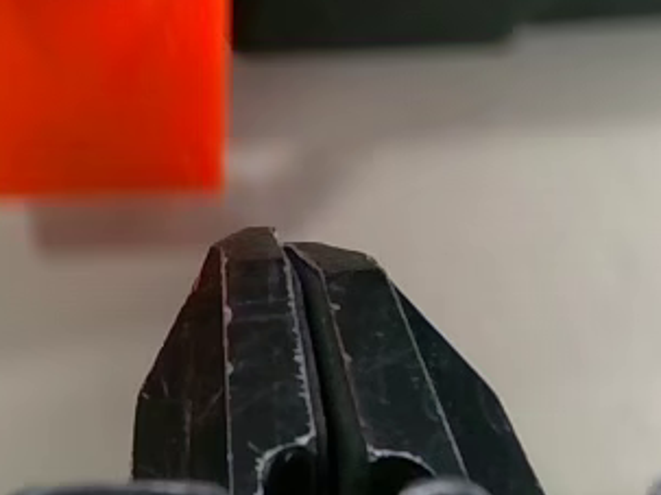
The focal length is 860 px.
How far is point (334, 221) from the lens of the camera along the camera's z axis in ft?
0.373

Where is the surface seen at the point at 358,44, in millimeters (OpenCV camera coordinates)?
(4, -27, 116)

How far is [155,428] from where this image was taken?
68 millimetres

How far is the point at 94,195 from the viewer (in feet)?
0.302

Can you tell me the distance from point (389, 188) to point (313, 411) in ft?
0.178

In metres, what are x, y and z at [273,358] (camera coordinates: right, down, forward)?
(-0.005, 0.009, 0.073)

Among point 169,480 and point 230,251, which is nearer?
point 169,480

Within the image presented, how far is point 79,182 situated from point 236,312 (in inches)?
0.99

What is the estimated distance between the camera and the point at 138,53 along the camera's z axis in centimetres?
8.4

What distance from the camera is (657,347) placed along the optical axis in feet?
0.380

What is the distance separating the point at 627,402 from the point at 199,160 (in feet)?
0.200

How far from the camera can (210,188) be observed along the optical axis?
9.4cm

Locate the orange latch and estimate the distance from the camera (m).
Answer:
[81, 25], 0.082 m

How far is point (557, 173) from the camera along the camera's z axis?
124 millimetres

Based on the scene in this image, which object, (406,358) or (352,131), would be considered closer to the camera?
(406,358)

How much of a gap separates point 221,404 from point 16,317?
0.140ft

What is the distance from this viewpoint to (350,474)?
66 mm

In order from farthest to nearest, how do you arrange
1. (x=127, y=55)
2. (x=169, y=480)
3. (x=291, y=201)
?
(x=291, y=201)
(x=127, y=55)
(x=169, y=480)
